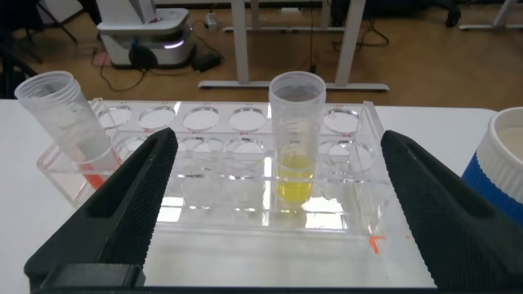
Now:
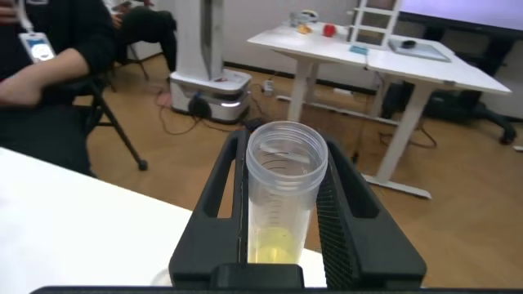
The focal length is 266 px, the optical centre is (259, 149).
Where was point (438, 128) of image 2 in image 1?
[388, 25]
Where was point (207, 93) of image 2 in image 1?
[145, 38]
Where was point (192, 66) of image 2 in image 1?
[119, 12]
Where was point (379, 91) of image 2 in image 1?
[324, 1]
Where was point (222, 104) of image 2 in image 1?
[165, 47]
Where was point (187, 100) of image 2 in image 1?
[126, 51]
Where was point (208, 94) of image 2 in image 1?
[147, 39]
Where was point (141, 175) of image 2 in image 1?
hidden
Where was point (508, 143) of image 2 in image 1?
[454, 24]
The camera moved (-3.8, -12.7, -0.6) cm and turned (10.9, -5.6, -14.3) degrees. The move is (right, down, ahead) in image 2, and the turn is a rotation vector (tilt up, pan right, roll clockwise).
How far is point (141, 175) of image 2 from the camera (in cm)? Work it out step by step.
Match in image 1: hidden, so can't triangulate
Estimated depth ≈ 147.8 cm
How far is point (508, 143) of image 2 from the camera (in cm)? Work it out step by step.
Match in image 1: (454, 24)
Lens distortion: small
Corrected for the turn = (454, 24) rotated by (-10.9, 5.6, 14.3) degrees = (505, 128)
Disparity in y = 128 - 143 = -15 px
Pixels from centre = 128 - 149 = -21 px
Depth = (focal length × move down - pixels from centre × move ahead) / disparity = (266 × (-12.7) - (-21) × (-0.6)) / (-15) = (-3378.2 - 12.6) / (-15) = -3390.8 / (-15) = 226.1 cm
